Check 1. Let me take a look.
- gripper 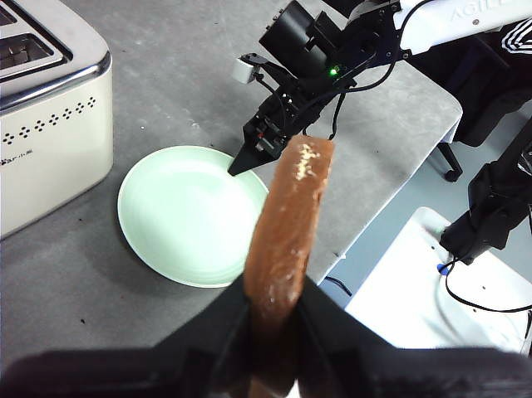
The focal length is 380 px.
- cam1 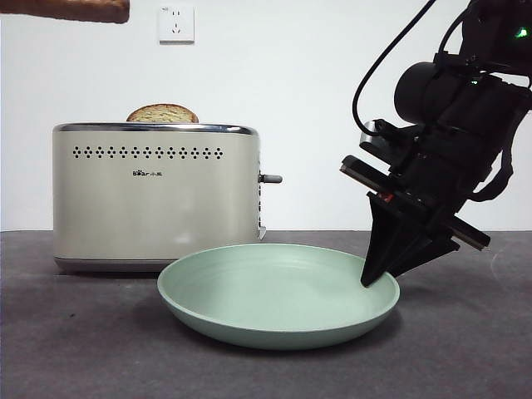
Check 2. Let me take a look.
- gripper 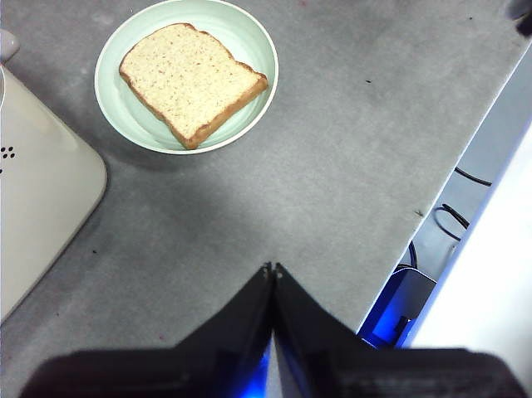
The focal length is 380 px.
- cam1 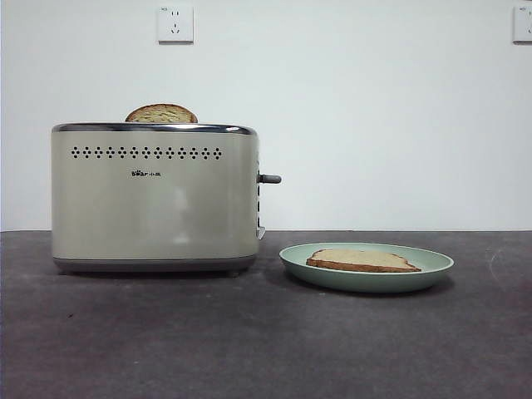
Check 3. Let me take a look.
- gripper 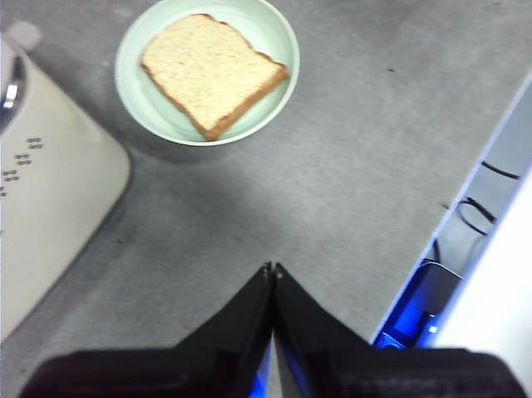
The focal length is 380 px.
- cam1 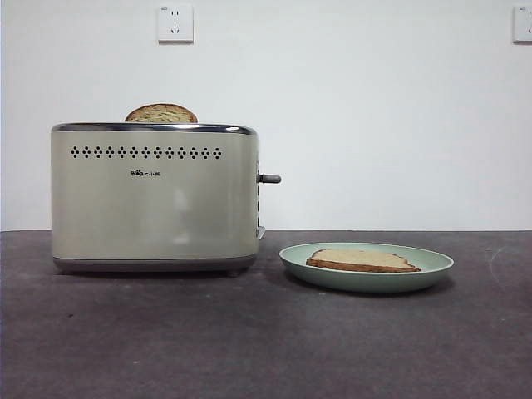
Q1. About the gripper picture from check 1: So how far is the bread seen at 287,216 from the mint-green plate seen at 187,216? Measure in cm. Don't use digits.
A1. Forty centimetres.

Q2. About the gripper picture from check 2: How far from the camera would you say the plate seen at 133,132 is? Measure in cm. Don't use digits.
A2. Thirty-nine centimetres.

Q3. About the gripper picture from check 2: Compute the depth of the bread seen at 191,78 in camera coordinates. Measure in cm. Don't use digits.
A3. Forty-one centimetres.

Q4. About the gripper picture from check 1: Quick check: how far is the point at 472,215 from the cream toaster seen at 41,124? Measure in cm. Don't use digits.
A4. Fifty-three centimetres.

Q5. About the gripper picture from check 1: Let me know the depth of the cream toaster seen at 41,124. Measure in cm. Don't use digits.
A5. Thirty-three centimetres.

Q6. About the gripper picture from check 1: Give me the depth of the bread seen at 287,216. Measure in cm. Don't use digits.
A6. Ten centimetres.

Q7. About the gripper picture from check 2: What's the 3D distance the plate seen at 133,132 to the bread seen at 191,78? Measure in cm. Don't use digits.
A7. Eight centimetres.

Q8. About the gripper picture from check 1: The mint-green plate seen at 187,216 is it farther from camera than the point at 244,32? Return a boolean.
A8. False

